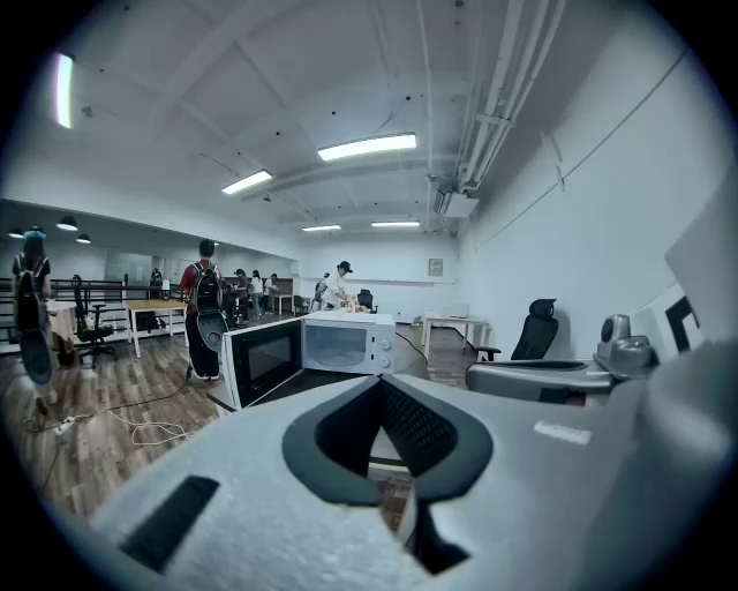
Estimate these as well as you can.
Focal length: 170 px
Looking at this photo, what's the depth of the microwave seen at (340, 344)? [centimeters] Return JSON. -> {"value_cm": 96.5}
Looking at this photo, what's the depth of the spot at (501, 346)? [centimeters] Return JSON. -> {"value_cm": 214.8}
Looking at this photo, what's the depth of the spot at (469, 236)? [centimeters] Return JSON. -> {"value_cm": 380.1}
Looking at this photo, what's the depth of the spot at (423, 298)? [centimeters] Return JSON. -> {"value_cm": 521.9}
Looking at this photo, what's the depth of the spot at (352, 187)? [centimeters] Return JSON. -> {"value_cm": 360.1}
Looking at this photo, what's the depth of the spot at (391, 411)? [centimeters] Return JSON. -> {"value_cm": 9.1}
